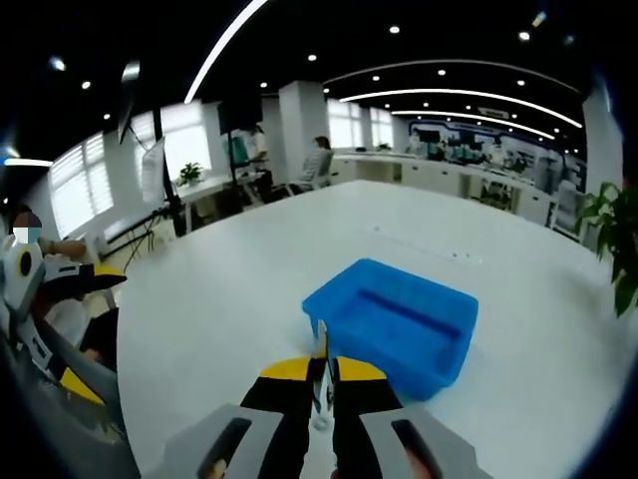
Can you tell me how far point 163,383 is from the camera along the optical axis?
0.165 metres

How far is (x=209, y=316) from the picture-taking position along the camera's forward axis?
0.274m

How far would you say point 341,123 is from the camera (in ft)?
16.147

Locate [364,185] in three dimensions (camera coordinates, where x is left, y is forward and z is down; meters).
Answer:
(-0.208, 0.990, -0.346)

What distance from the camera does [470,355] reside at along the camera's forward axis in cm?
18.0

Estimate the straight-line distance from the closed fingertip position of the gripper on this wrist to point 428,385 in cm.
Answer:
10.0

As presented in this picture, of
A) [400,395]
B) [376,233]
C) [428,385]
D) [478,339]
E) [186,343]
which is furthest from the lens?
[376,233]

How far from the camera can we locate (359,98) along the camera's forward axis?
460.9 centimetres

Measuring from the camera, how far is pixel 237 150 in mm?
1575

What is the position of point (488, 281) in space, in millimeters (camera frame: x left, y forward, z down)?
(-292, 283, 47)

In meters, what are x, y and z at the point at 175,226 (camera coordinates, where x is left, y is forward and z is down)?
(0.614, 0.725, -0.121)

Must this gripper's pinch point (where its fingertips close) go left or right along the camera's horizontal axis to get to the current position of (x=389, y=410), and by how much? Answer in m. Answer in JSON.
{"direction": "right", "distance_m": 0.018}

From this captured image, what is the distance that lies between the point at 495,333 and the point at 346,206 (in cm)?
57.8

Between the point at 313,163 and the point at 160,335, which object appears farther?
the point at 313,163

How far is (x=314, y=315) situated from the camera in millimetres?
211

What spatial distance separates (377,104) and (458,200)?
19.409ft

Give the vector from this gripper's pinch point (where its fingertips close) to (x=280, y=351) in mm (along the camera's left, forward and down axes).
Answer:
(52, 97, 50)

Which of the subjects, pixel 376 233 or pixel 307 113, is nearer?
pixel 376 233

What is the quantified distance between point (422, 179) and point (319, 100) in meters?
2.990

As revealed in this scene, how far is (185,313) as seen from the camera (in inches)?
10.97

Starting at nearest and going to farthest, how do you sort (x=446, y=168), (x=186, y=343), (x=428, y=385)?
(x=428, y=385), (x=186, y=343), (x=446, y=168)

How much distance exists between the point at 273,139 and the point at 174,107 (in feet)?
8.458

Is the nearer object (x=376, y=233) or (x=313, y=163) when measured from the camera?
(x=376, y=233)

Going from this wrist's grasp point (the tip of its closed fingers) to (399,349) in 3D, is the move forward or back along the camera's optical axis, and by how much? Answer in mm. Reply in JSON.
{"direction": "forward", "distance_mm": 82}

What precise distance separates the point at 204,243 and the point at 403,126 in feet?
20.856

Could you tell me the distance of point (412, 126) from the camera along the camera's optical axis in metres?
4.841

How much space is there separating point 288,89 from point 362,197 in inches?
166.16
